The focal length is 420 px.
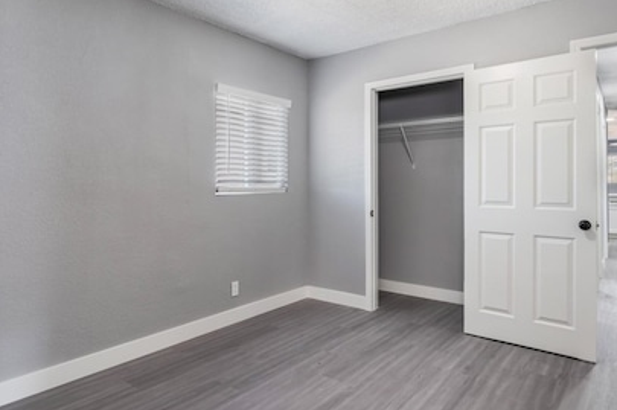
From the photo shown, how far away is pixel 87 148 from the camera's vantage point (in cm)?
264

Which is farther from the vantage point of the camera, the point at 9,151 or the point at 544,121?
the point at 544,121

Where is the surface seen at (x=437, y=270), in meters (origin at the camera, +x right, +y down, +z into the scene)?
(1.39, 0.70, 4.70)

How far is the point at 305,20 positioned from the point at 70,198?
2.33 metres

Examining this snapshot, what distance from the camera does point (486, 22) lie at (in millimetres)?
3525

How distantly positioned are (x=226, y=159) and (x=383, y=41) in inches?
75.6

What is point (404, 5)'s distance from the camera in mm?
3252

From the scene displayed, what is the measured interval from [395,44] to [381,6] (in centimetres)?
80

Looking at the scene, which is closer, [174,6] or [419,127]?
[174,6]

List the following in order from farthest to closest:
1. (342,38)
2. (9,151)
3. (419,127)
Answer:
(419,127) → (342,38) → (9,151)

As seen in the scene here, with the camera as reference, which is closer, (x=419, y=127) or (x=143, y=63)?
(x=143, y=63)

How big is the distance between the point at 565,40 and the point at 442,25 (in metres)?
0.94

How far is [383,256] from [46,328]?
3.58m

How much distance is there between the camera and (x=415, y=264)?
4847 mm

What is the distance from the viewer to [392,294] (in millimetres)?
4879

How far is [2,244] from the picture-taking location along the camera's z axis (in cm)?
227

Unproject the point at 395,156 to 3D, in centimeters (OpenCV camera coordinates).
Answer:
(100, -58, 497)

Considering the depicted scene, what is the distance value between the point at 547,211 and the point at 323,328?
1.99 metres

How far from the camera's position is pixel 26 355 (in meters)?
2.40

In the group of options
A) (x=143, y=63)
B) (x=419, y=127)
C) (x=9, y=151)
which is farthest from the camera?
(x=419, y=127)

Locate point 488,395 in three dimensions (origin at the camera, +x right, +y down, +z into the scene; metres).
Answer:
(1.05, 1.12, 2.61)

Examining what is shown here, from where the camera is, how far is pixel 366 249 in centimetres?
427

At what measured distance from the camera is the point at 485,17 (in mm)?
3524
